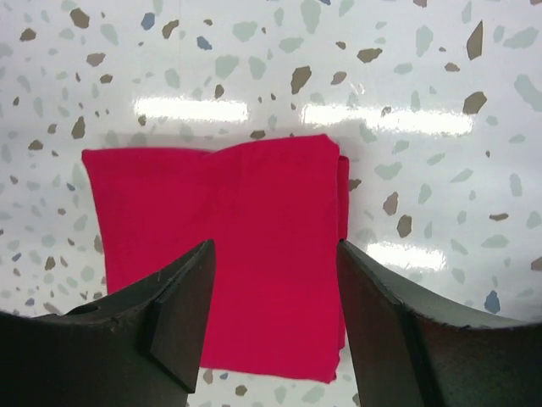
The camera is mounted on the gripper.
Moving straight along its axis, the tool tip reaches the level of the red cloth at (269, 198) after 0.106 meters.
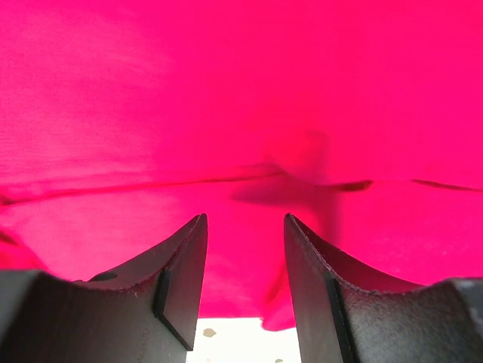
Moving straight along its axis, the tool tip reaches the level of the red cloth at (152, 113) after 0.041 meters.
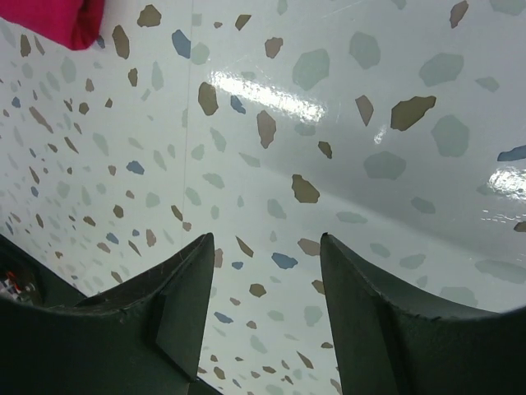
Moving straight along its axis, the tool tip reaches the level of the red cloth at (70, 22) after 0.110 meters.
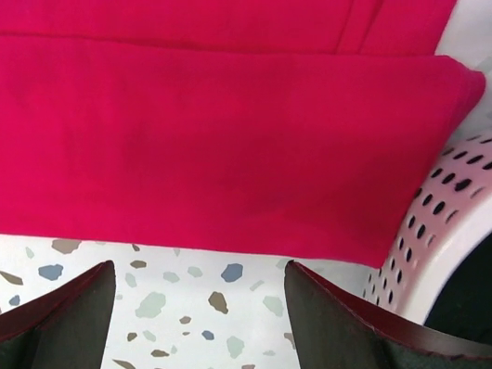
Moving straight along its axis, the tool tip reaches the level of the cloth at (260, 126) after 0.076 meters.
